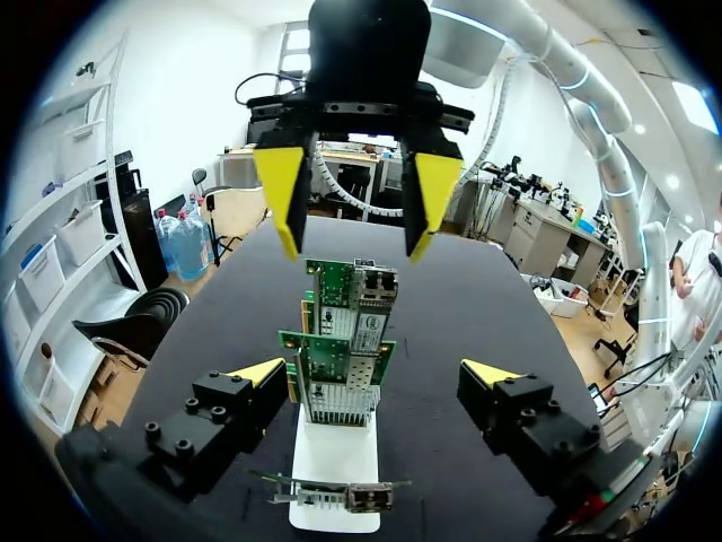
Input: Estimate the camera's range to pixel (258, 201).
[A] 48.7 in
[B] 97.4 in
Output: [A]
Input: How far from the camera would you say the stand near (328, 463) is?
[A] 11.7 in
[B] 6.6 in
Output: [B]
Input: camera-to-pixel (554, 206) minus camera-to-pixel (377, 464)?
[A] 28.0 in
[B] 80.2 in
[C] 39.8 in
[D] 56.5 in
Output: [B]
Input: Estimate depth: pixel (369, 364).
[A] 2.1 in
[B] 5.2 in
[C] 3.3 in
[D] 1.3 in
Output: [B]
